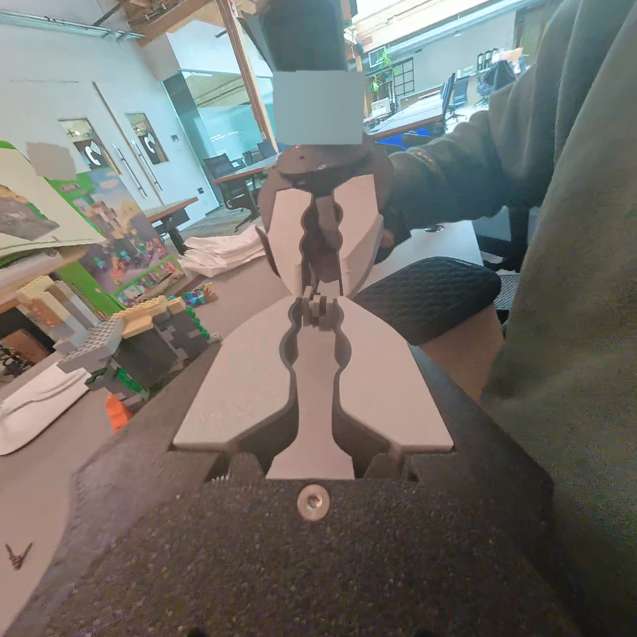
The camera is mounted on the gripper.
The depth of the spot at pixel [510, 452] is 62mm.
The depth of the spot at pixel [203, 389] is 76mm.
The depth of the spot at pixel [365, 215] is 157mm.
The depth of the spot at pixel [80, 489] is 234mm.
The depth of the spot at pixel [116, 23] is 4183mm.
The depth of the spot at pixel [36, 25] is 3355mm.
